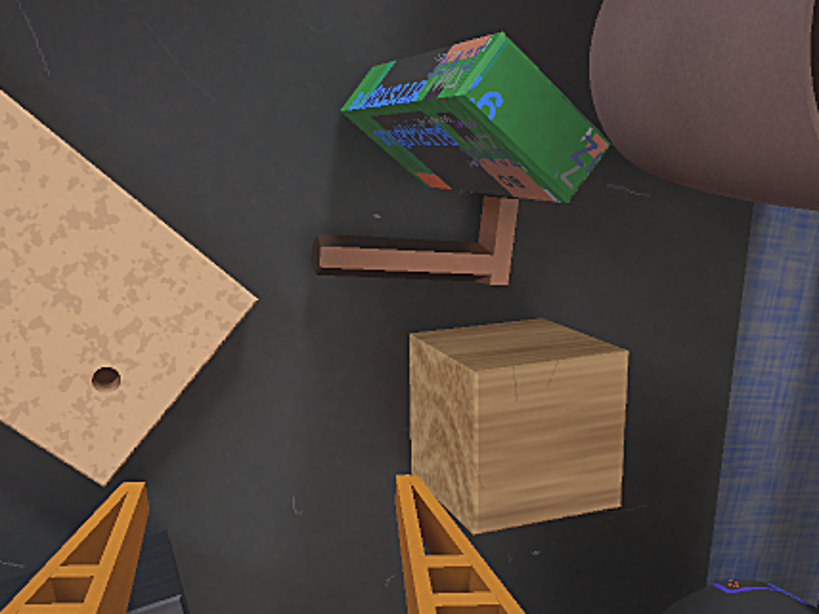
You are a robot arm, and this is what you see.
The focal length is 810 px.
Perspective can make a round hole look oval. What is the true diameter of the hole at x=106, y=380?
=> About 0.2 inches.
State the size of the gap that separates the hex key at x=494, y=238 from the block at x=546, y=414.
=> About 0.4 inches.
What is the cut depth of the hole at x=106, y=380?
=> About 0.3 inches.
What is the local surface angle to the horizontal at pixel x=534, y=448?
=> About 0 degrees.
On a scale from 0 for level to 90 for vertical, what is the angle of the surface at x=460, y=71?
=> About 89 degrees.
